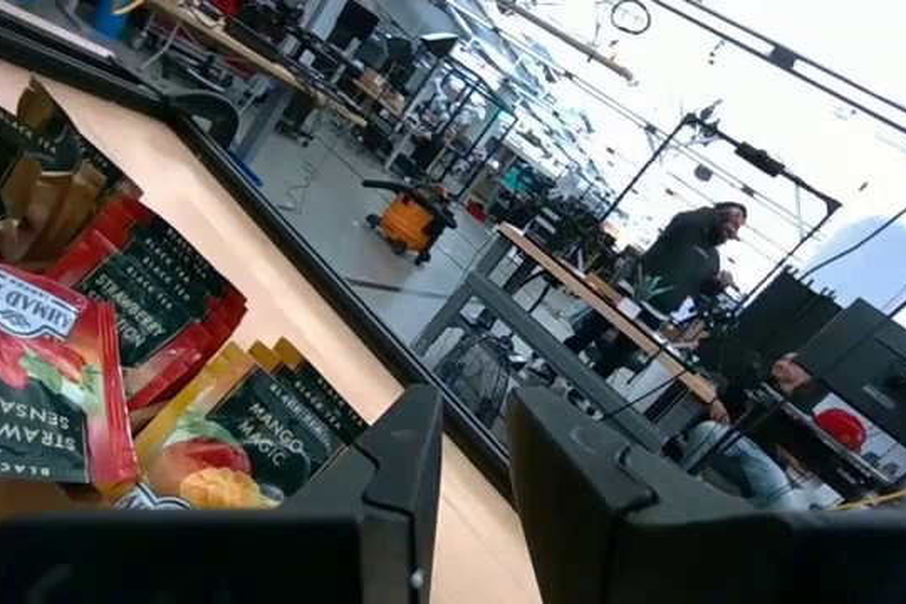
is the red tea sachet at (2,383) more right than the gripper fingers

no

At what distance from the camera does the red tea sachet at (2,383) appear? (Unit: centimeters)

about 14.1 centimetres

